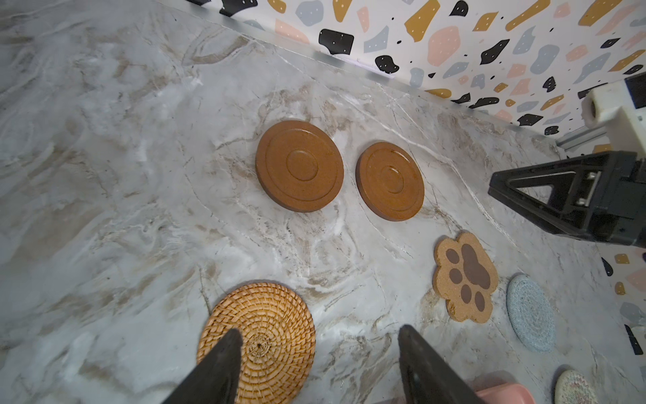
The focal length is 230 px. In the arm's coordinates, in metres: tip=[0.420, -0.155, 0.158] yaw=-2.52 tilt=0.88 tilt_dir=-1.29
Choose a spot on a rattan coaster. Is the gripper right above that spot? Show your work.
Rattan coaster: at (257, 340)
Going straight down, the gripper lands at: (265, 316)
Gap right in the image ≈ -0.005 m
Gap up in the image ≈ -0.019 m
Image right, in the arm's axes = (cos(yaw), sin(yaw)) = (cos(-2.52), sin(-2.52)) = (-0.813, -0.582)
Image up, in the arm's axes = (-sin(yaw), cos(yaw)) = (0.582, -0.813)
Move = gap right × image right + gap up × image up = -0.005 × (-0.813, -0.582) + (-0.019) × (0.582, -0.813) = (-0.007, 0.018) m
Goal = tip + move = (0.420, -0.155) + (-0.007, 0.018) = (0.413, -0.137) m
Distance to move = √((-0.007)² + 0.018²) = 0.019 m
Lined up (within 0.02 m)? 0.019 < 0.02, so yes
